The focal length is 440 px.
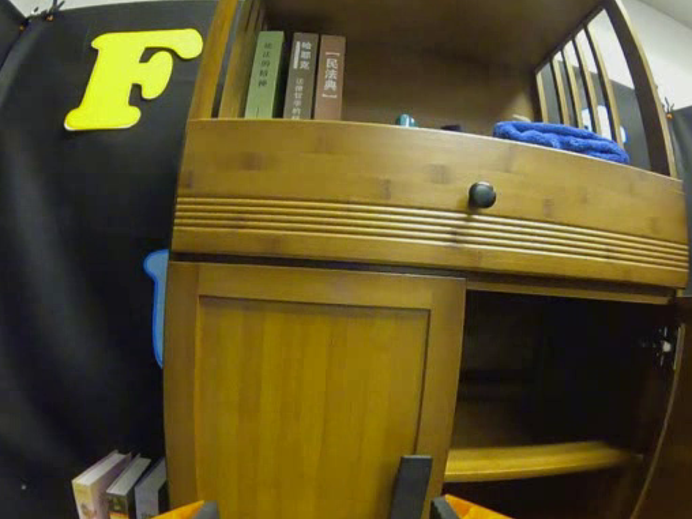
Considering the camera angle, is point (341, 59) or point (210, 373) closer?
point (210, 373)

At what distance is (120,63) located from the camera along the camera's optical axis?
0.825 metres

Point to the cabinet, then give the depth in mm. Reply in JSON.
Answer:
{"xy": [428, 198], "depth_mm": 403}

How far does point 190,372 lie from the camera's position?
37.5 centimetres

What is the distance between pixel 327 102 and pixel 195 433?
556 mm

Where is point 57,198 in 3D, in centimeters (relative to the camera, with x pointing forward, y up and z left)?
(77.4, 16.5, 60.7)

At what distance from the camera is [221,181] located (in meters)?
0.397

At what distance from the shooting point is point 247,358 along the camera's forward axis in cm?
38.6

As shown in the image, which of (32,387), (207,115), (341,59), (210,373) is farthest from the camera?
(32,387)

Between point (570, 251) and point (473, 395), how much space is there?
426 millimetres

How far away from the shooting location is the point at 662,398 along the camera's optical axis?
382mm

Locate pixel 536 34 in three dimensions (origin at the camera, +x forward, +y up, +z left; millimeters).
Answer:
(694, 511, -376)

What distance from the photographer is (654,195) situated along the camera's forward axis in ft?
1.324

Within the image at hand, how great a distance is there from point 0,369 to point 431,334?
0.907 metres

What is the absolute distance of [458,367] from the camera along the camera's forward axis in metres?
0.396

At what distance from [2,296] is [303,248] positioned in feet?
2.555

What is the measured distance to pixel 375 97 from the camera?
823 mm

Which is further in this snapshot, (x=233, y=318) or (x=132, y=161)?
(x=132, y=161)
